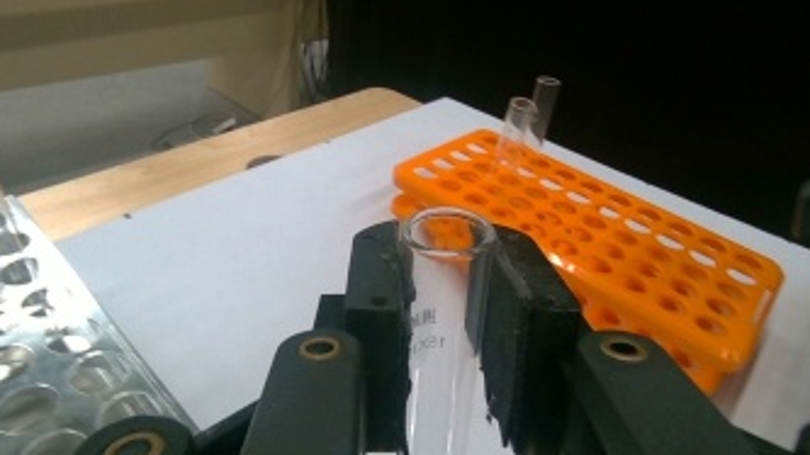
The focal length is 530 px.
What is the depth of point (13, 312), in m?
0.20
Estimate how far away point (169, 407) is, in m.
0.18
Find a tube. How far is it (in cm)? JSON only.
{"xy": [446, 237], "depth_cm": 9.9}
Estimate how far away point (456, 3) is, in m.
1.28
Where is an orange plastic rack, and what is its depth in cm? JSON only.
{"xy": [670, 283], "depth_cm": 31.2}
